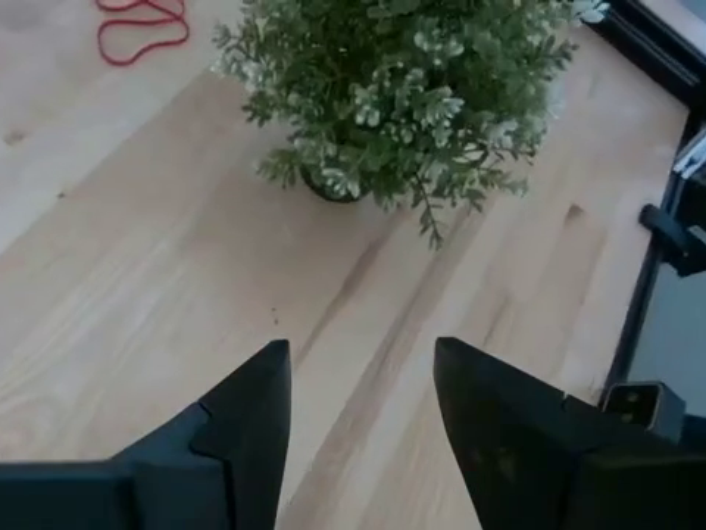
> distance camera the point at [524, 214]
around 0.442 meters
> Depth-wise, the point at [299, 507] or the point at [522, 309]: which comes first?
the point at [299, 507]
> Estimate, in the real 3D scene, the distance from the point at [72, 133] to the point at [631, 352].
around 0.483 meters
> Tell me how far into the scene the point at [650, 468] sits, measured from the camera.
around 0.049 meters
